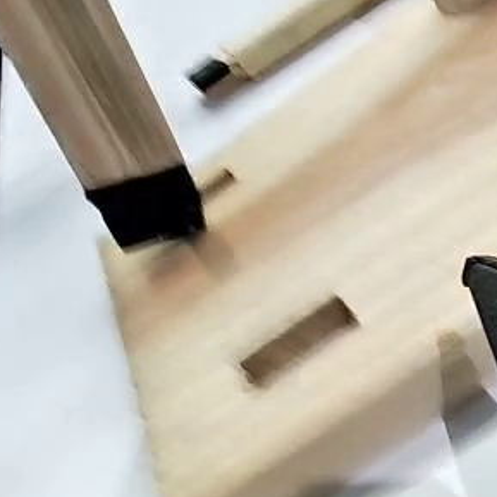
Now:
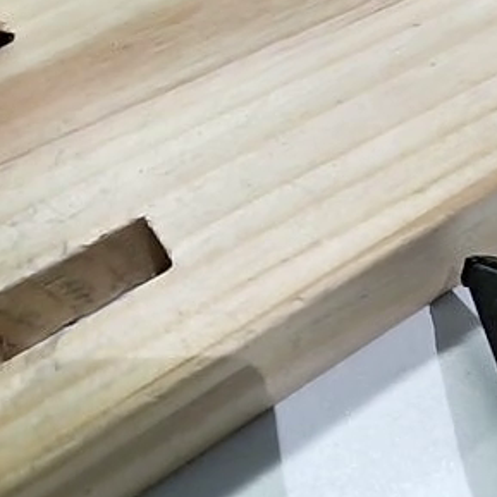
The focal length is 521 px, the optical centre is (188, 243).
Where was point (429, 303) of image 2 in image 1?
out of view
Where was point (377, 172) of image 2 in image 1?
out of view
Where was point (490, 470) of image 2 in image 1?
out of view
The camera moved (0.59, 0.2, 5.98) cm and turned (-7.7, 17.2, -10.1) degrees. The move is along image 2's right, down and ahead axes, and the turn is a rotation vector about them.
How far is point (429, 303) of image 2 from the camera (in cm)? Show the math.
Same point in image 1: out of view, so can't triangulate
Estimated depth ≈ 11.2 cm
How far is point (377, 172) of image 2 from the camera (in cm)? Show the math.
Same point in image 1: out of view, so can't triangulate
Estimated depth ≈ 9.2 cm
